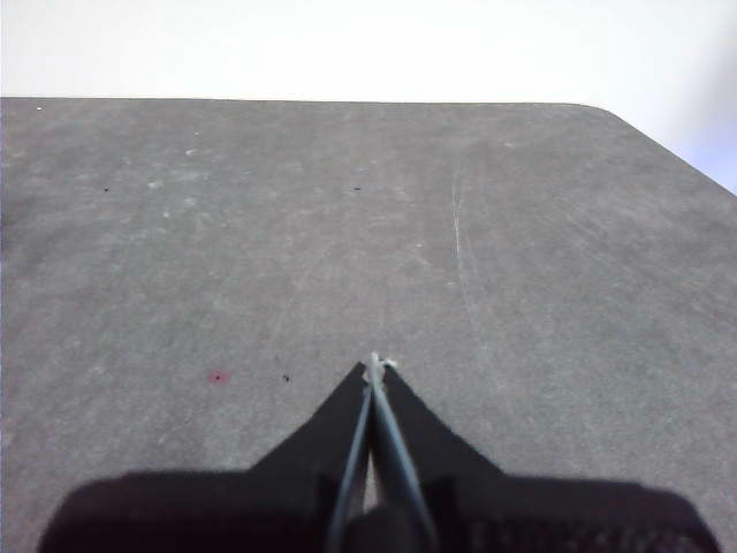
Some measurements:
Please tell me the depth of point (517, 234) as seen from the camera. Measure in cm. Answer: 44.2 cm
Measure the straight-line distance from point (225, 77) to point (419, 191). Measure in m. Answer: 0.355 m
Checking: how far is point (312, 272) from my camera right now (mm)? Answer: 379 mm
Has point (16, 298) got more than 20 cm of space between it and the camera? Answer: yes
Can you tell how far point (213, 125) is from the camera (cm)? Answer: 63.0 cm
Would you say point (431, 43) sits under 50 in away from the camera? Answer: yes
